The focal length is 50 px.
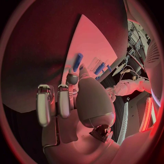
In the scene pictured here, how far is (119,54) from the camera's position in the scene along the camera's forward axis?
0.834ft

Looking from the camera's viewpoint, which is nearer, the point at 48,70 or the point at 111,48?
the point at 48,70

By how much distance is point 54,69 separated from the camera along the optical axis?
0.114 m

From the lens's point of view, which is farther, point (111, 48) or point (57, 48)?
point (111, 48)

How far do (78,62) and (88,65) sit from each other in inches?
2.86

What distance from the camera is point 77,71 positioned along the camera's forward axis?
0.174 meters

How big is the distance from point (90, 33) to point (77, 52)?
0.050 metres

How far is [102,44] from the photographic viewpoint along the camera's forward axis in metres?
0.122

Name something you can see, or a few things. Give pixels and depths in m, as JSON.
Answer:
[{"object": "small blue peg", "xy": [77, 61], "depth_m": 0.116}]

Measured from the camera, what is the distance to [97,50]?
5.40 inches

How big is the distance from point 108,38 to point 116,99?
2.387 metres

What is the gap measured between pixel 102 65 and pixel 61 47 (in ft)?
0.552

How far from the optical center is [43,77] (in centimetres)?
10.8

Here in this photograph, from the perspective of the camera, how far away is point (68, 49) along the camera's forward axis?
0.094 m

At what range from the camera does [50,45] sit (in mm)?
65

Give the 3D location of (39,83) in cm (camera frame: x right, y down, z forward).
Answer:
(-13.3, 0.5, 11.4)

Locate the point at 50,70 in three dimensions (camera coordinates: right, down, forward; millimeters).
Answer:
(-84, -24, 108)

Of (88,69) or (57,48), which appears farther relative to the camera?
(88,69)
